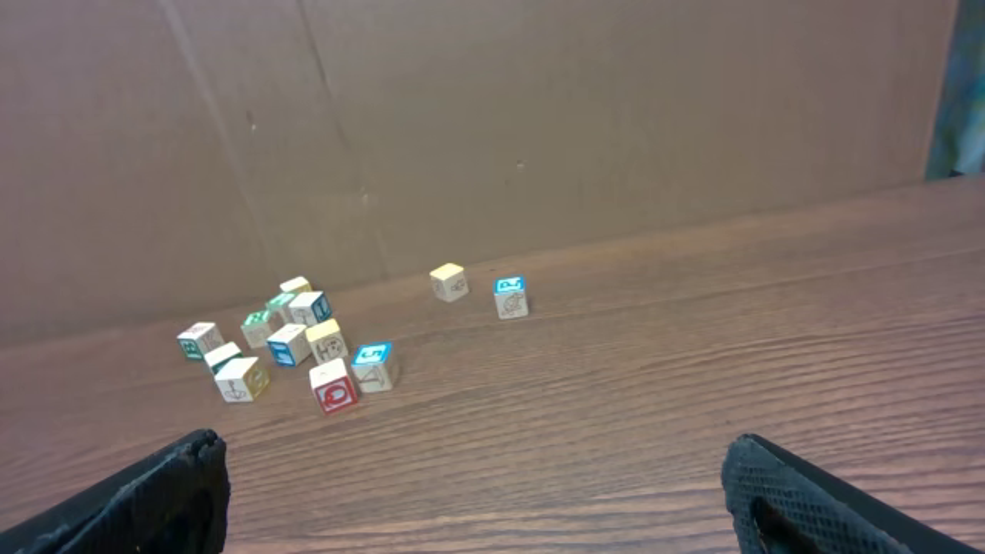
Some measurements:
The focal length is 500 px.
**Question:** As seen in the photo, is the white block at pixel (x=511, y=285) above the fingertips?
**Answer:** Yes.

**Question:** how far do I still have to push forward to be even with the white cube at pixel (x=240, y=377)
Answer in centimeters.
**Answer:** The white cube at pixel (x=240, y=377): 30 cm.

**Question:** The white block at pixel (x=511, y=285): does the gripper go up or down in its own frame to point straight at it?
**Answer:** You'd move down.

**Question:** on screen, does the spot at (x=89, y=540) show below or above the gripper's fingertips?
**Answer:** The spot at (x=89, y=540) appears below the gripper's fingertips in the photo.

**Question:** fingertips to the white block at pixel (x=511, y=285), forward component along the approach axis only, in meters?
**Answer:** 0.36 m from the fingertips.

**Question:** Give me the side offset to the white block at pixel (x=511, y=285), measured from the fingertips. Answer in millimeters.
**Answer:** That's 20 mm right.

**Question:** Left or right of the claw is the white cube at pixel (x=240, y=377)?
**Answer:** Left, judging by the image.

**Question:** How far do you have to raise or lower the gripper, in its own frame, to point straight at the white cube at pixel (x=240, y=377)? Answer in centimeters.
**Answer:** Move the gripper 20 cm down.

